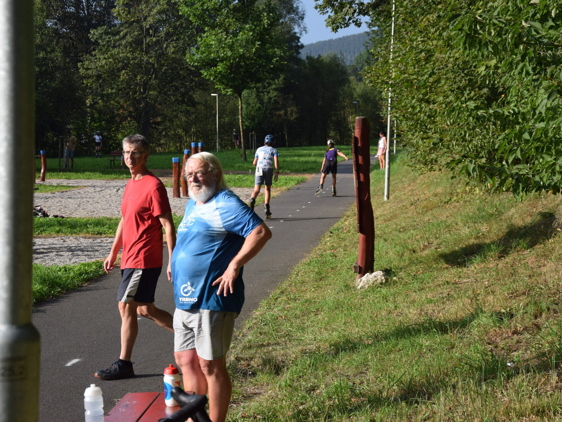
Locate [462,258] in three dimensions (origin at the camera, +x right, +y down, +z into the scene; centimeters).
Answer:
(245, 64, 744)

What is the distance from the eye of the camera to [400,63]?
10628 millimetres

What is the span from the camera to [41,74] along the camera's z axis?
127 ft

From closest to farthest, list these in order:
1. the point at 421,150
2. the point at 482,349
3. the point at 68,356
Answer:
the point at 482,349 < the point at 68,356 < the point at 421,150

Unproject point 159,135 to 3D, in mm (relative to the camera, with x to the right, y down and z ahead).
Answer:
(-12656, -7908, 57682)

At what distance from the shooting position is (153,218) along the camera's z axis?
4658 millimetres

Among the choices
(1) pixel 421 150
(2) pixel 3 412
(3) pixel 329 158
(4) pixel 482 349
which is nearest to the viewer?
(2) pixel 3 412

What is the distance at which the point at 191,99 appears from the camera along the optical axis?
5027cm

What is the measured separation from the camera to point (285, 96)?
73375mm

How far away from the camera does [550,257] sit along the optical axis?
20.9ft

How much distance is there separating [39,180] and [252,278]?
1934 centimetres

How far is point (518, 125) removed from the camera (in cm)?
478

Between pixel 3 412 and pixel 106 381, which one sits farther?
pixel 106 381

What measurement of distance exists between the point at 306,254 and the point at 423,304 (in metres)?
3.98

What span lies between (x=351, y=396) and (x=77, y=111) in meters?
41.7

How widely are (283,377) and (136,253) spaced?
1.57m

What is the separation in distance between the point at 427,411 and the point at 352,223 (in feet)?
30.2

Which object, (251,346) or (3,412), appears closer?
(3,412)

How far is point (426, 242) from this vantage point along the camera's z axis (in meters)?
8.90

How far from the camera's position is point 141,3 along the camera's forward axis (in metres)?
44.0

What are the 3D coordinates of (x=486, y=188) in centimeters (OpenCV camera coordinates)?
(342, -38, 920)

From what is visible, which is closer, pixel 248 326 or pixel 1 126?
pixel 1 126

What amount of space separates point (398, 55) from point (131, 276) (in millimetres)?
8767
